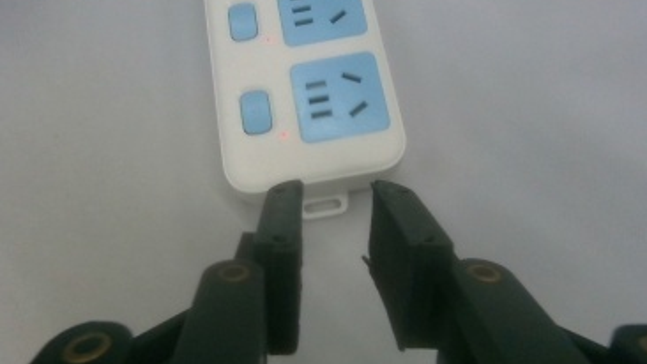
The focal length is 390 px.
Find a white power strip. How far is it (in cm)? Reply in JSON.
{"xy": [310, 124], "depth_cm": 14.8}
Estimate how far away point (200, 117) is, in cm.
18.4
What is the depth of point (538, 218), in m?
0.162
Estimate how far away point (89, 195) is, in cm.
17.8
